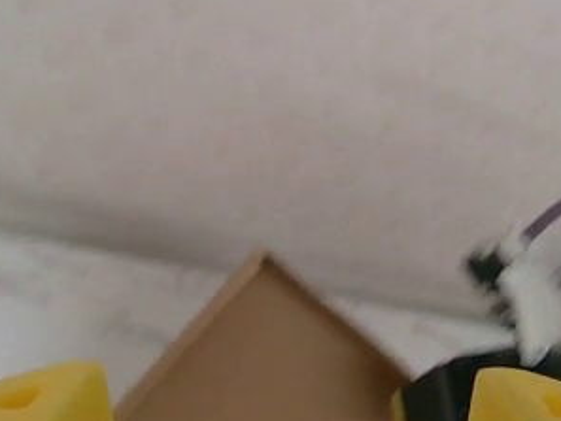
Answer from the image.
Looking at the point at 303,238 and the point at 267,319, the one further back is the point at 303,238.
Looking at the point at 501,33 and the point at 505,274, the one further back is the point at 501,33.
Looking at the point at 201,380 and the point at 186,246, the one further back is the point at 186,246.
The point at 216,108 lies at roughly 58cm from the camera.
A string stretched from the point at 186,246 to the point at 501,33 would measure 34cm.
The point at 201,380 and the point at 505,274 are 19cm apart.
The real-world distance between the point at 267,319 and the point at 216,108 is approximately 20cm.
